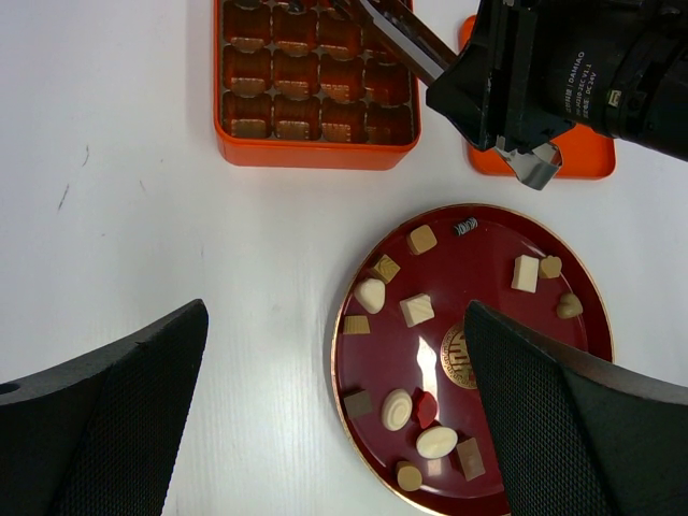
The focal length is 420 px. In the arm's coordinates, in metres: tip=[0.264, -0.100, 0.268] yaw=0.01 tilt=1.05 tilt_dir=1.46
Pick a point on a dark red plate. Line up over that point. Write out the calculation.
Dark red plate: pixel (467, 268)
Going straight down, the gripper lands at: (281, 323)
Error right in the image: about 0.190 m
Error up in the image: about 0.057 m
Image right, in the arm's axes = (cos(yaw), sin(yaw)) = (cos(0.01), sin(0.01)) = (1.000, 0.010)
Image up, in the arm's axes = (-sin(yaw), cos(yaw)) = (-0.010, 1.000)
Move = error right * image right + error up * image up = 0.190 * (1.000, 0.010) + 0.057 * (-0.010, 1.000) = (0.189, 0.059) m
New position = tip + move = (0.264, -0.100) + (0.189, 0.059) = (0.453, -0.041) m
Distance to move = sqrt(0.189^2 + 0.059^2) = 0.198 m
Lined up before the move (within 0.02 m)? 0.198 >= 0.02, so no
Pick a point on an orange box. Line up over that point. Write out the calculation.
Orange box: pixel (314, 108)
Going straight down, the gripper lands at: (281, 323)
Error right in the image: about 0.024 m
Error up in the image: about 0.202 m
Image right, in the arm's axes = (cos(yaw), sin(yaw)) = (cos(0.01), sin(0.01)) = (1.000, 0.010)
Image up, in the arm's axes = (-sin(yaw), cos(yaw)) = (-0.010, 1.000)
Move = error right * image right + error up * image up = 0.024 * (1.000, 0.010) + 0.202 * (-0.010, 1.000) = (0.022, 0.202) m
New position = tip + move = (0.264, -0.100) + (0.022, 0.202) = (0.286, 0.102) m
Distance to move = sqrt(0.022^2 + 0.202^2) = 0.203 m
Lined up before the move (within 0.02 m)? 0.203 >= 0.02, so no
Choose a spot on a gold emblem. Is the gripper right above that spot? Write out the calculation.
Gold emblem: pixel (457, 366)
Going straight down, the gripper lands at: (281, 323)
Error right in the image: about 0.177 m
Error up in the image: about -0.043 m
Image right, in the arm's axes = (cos(yaw), sin(yaw)) = (cos(0.01), sin(0.01)) = (1.000, 0.010)
Image up, in the arm's axes = (-sin(yaw), cos(yaw)) = (-0.010, 1.000)
Move = error right * image right + error up * image up = 0.177 * (1.000, 0.010) + (-0.043) * (-0.010, 1.000) = (0.177, -0.041) m
New position = tip + move = (0.264, -0.100) + (0.177, -0.041) = (0.441, -0.141) m
Distance to move = sqrt(0.177^2 + (-0.041)^2) = 0.182 m
Lined up (within 0.02 m)? 0.182 >= 0.02, so no
